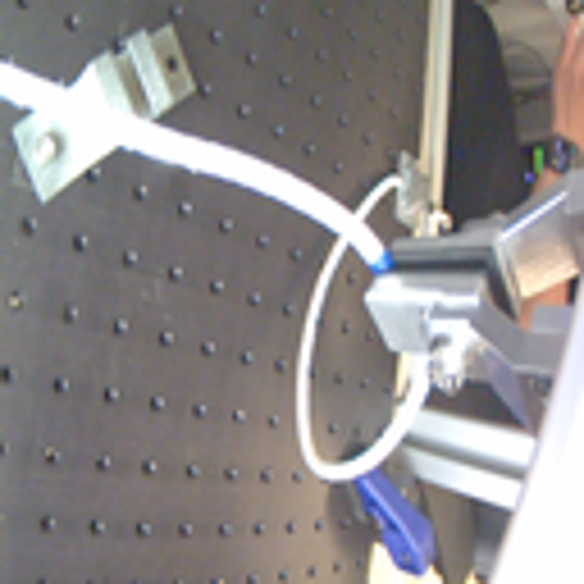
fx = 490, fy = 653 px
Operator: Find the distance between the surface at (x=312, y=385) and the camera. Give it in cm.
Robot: Approximately 30.1 cm
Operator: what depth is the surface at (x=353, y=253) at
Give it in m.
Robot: Approximately 0.321 m
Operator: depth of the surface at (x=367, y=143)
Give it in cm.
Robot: Approximately 33.3 cm
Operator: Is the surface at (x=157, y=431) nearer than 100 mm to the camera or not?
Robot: No
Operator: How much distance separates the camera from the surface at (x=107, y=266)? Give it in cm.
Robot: Approximately 21.7 cm
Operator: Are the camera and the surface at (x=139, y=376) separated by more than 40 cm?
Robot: No
